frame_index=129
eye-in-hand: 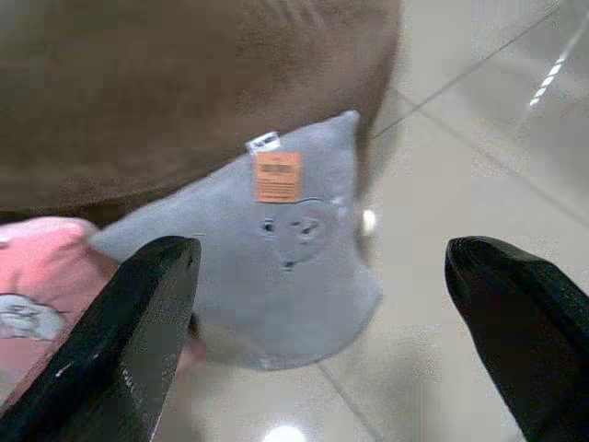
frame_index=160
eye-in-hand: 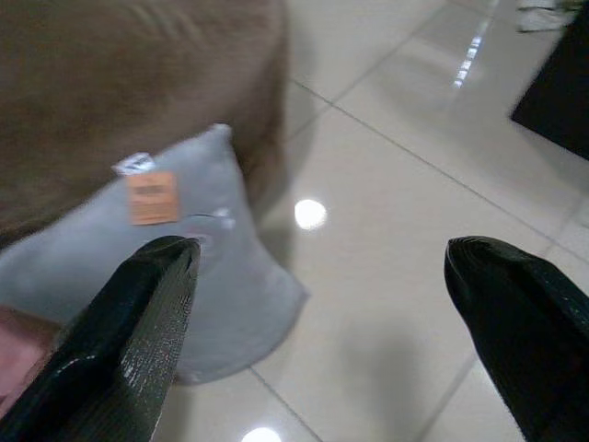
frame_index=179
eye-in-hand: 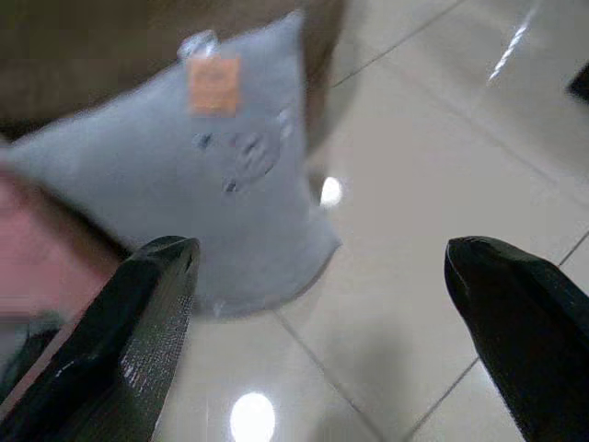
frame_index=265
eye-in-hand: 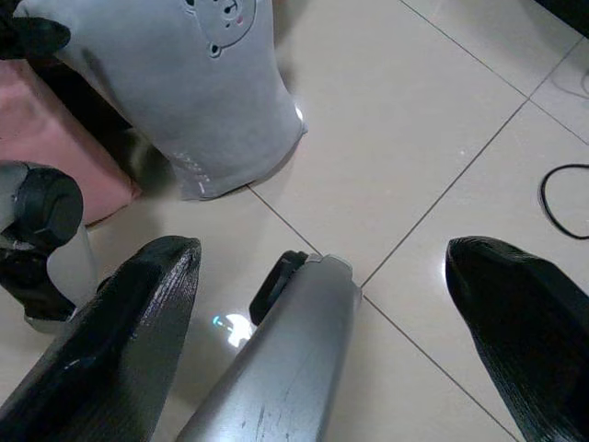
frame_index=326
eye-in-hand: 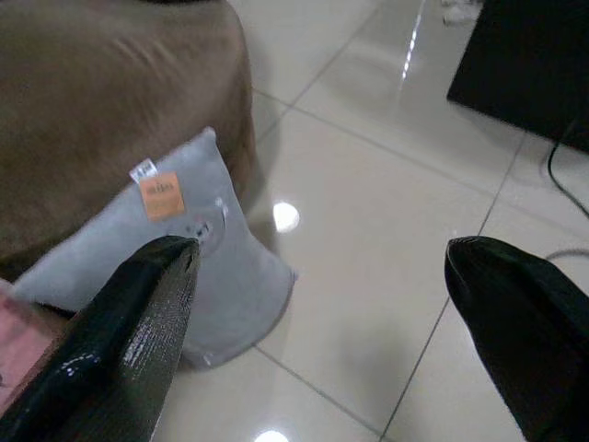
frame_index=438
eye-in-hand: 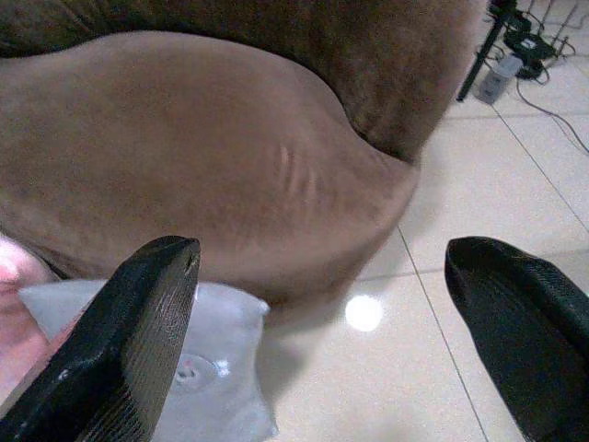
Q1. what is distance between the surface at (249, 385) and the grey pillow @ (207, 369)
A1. 11.3 centimetres

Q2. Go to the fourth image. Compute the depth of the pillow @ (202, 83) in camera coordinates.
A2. 44.9 centimetres

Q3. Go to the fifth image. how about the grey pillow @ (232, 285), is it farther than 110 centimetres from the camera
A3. no

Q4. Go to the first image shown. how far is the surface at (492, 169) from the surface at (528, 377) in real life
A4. 83.8 centimetres

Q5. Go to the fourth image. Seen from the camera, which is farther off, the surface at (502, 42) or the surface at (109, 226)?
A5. the surface at (502, 42)

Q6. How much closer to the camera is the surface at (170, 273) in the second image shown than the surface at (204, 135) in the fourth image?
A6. 44.6 centimetres

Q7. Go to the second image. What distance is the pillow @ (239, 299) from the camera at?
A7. 47.2 centimetres

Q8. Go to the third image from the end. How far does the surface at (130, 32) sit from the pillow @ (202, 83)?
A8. 9.3 centimetres

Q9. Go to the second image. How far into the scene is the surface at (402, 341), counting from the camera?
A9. 65.0 centimetres

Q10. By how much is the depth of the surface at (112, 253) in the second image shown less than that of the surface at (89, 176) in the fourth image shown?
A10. 22.1 centimetres

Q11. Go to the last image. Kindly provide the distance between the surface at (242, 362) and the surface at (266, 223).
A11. 17.6 centimetres

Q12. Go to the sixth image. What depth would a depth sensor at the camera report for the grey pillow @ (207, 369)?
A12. 43.3 centimetres

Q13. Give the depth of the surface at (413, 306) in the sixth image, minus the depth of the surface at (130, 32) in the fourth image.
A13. 47.7 centimetres

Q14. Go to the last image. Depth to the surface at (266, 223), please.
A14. 50.0 centimetres

